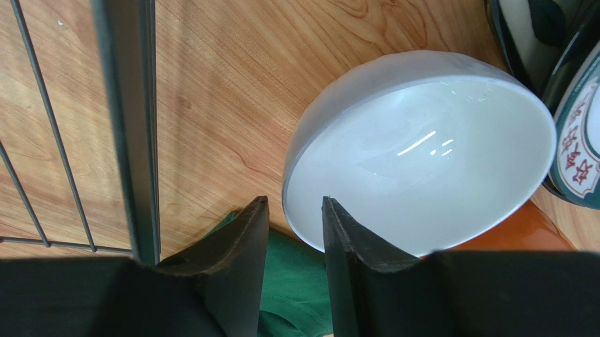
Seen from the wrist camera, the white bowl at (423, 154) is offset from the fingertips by 6.9 centimetres to the right.
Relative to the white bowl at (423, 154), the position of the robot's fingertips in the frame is lower.
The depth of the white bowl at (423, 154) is 16.4 centimetres.
